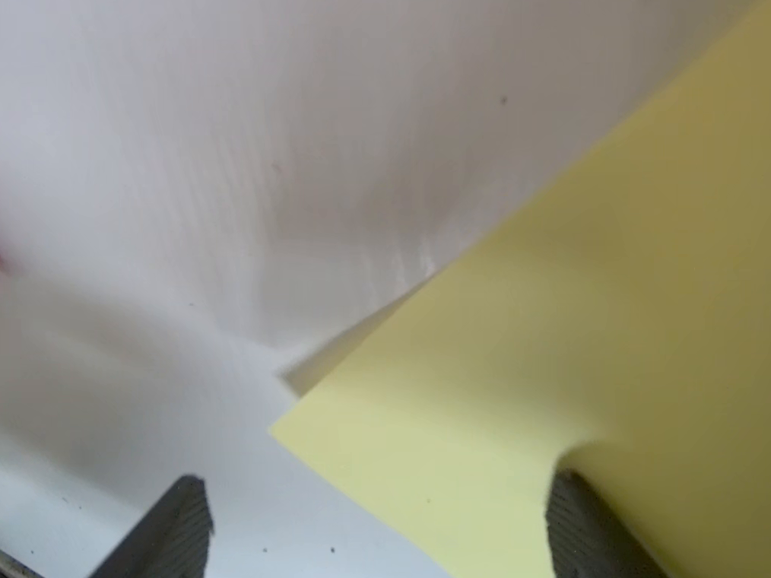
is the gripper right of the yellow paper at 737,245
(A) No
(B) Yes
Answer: (A) No
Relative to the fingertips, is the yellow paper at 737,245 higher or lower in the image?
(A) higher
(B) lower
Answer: (A) higher
